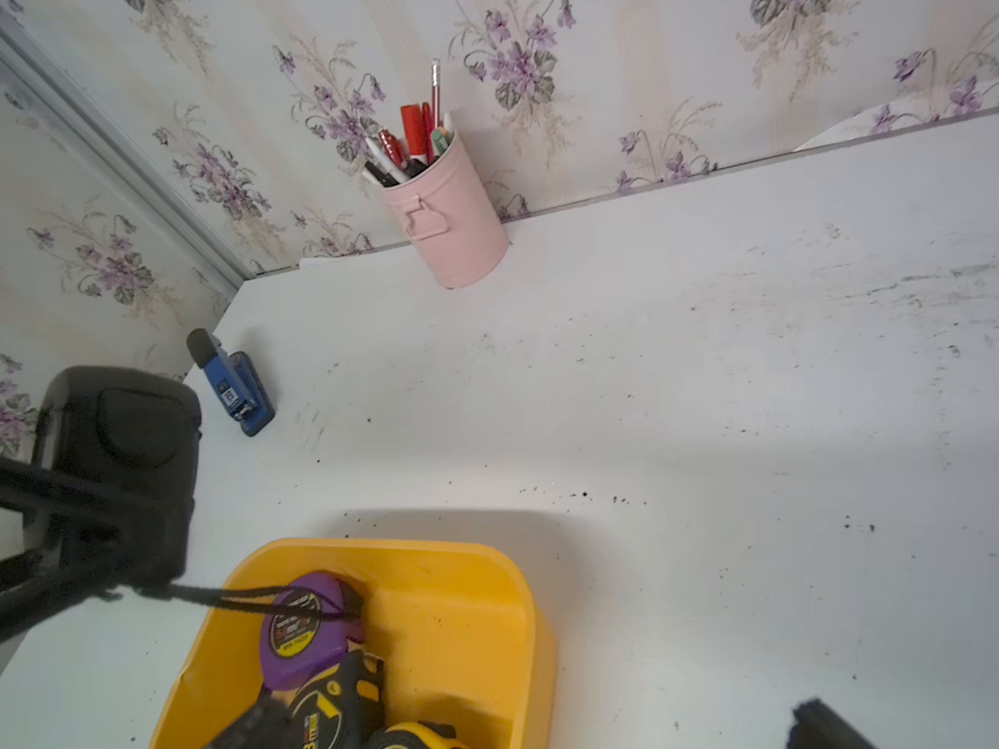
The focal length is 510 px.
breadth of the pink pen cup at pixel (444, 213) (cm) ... 8.6
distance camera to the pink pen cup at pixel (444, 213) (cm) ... 48.3
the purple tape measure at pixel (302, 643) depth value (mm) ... 343
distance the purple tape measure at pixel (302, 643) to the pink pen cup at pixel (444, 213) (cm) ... 36.2
